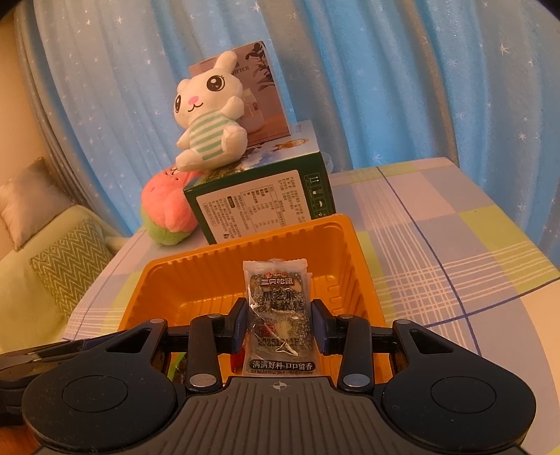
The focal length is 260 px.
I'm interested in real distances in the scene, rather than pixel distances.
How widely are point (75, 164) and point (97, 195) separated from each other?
0.221 metres

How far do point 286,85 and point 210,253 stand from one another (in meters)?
0.414

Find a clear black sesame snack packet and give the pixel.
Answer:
(277, 315)

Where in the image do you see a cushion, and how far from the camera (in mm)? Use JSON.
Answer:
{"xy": [67, 259], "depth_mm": 885}

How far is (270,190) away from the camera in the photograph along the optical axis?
34.7 centimetres

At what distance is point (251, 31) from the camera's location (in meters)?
0.500

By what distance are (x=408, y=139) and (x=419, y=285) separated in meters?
0.454

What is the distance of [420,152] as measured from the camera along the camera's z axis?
54.7 centimetres

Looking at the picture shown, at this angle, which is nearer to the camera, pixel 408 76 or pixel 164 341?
pixel 164 341

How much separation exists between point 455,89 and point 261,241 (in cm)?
54.9

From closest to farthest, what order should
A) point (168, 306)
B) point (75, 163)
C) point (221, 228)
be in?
1. point (168, 306)
2. point (221, 228)
3. point (75, 163)

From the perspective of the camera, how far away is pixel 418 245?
0.308 m

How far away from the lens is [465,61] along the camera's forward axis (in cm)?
36.1

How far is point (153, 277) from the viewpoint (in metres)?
0.319

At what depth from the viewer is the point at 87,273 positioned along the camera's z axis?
952 mm

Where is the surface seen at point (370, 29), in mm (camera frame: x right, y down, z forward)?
(210, -491, 428)

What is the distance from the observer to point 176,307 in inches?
13.22

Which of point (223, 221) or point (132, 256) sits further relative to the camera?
point (132, 256)

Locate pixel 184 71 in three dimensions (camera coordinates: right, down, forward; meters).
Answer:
(-0.284, -0.511, 0.626)
